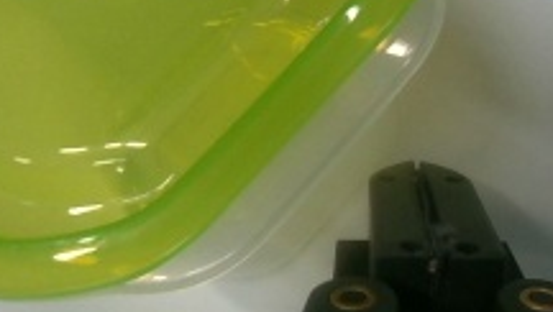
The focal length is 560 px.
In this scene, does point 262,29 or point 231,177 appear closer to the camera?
point 231,177

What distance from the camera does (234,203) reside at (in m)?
0.121

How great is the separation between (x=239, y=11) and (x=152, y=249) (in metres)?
0.071

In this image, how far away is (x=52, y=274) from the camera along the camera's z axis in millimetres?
139

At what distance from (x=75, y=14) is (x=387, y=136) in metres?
0.113

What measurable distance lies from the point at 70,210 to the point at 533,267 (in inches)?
4.32

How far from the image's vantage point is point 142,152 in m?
0.144

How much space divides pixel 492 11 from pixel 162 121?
0.287 feet

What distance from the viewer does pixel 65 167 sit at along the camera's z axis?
0.504ft

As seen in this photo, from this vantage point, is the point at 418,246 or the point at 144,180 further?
the point at 144,180

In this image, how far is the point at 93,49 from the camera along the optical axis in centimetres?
17.6

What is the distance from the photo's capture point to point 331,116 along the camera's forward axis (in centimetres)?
12.2

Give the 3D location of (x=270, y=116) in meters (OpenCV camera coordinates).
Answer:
(-0.001, -0.009, 0.126)

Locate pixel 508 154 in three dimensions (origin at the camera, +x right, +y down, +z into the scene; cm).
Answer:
(5.1, 0.0, 11.8)

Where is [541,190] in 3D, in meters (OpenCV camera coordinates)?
(0.056, 0.007, 0.111)

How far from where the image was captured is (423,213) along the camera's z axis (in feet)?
0.283

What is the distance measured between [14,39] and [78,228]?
0.082 m

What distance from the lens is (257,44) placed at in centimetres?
14.7

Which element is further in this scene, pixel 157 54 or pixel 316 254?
pixel 157 54

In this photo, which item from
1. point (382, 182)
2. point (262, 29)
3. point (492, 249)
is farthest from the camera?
point (262, 29)

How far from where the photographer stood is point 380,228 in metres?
0.083

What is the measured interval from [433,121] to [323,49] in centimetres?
3.0

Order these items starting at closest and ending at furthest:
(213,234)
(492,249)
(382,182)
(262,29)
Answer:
(492,249)
(382,182)
(213,234)
(262,29)
